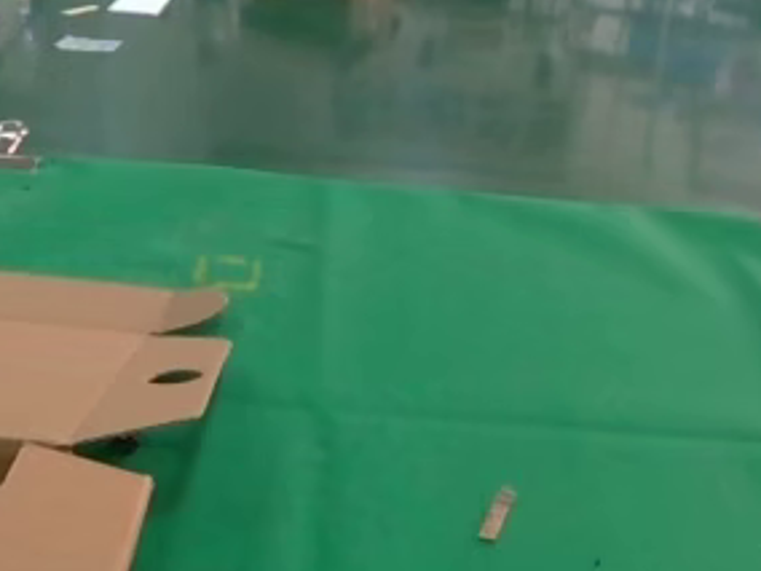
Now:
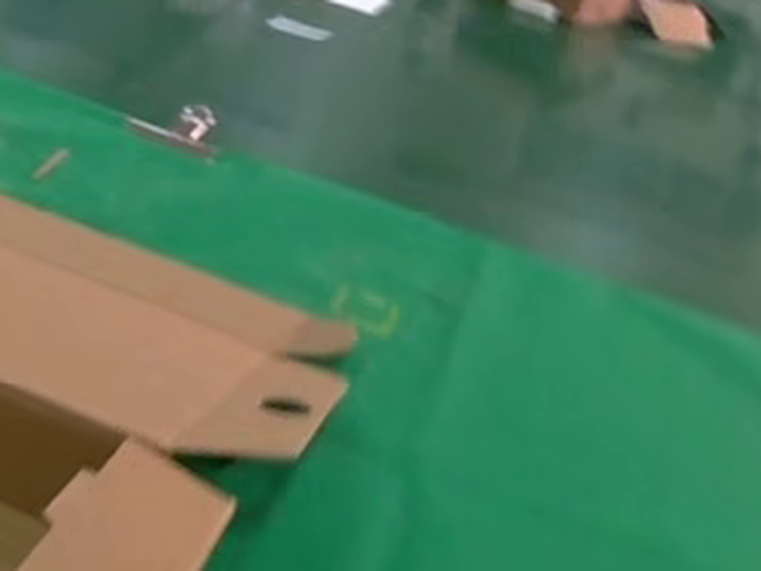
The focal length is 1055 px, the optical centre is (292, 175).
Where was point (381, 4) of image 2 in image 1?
[163, 2]
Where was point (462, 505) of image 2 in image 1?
[372, 425]
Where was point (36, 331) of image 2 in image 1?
out of view
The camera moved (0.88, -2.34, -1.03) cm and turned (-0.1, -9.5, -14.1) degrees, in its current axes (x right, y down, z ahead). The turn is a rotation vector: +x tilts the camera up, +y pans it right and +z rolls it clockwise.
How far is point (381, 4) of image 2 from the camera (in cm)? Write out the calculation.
In image 1: (163, 2)
Lens distortion: small
Corrected for the turn = (163, 2) rotated by (0.1, 9.5, 14.1) degrees = (383, -4)
Shift in y = -4 − 4 = -8 px, too small to triangulate
Estimated depth ≈ 395.2 cm
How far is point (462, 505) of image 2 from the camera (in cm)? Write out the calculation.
In image 1: (372, 425)
Lens distortion: small
Corrected for the turn = (372, 425) rotated by (0.1, 9.5, 14.1) degrees = (485, 462)
Shift in y = 462 − 505 = -43 px
Pixels from centre = 462 − 175 = 287 px
Depth = (focal length × move down − pixels from centre × move ahead) / shift = (1055 × (-2.34) − 287 × (-1.03)) / (-43) = (-2468.7 − (-295.61)) / (-43) = -2173.09 / (-43) = 50.5 cm
